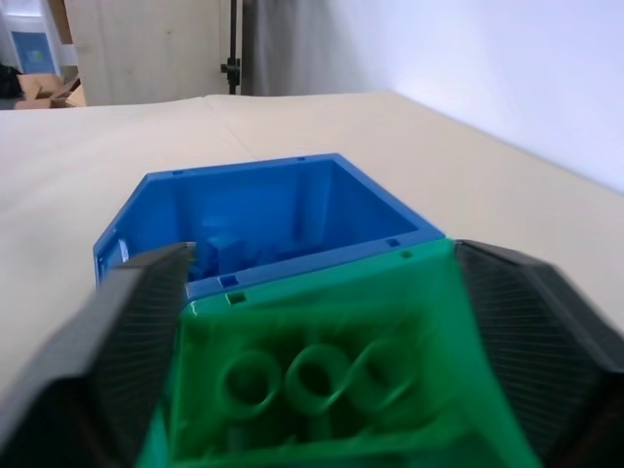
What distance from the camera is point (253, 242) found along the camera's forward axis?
0.935ft

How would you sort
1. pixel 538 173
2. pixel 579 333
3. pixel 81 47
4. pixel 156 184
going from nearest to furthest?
pixel 579 333 < pixel 156 184 < pixel 538 173 < pixel 81 47

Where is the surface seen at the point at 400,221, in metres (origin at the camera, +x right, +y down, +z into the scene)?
(0.057, -0.006, 0.233)

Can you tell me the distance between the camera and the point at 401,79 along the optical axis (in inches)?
30.92

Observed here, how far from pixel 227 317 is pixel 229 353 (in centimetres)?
1.8

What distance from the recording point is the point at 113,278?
71 millimetres

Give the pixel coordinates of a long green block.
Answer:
(312, 379)

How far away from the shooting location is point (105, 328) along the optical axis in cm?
5.9

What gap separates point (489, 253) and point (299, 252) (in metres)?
0.221

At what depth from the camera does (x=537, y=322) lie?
0.222 ft

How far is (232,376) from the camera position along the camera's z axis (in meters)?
0.159

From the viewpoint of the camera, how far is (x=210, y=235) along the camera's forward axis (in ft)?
0.881

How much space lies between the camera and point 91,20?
2.702ft

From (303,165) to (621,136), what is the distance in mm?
443

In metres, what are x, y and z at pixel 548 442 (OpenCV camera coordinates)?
(0.042, 0.036, 0.065)

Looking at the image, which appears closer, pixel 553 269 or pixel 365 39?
pixel 553 269

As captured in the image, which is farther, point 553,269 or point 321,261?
point 321,261

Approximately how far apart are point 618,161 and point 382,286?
1.567ft
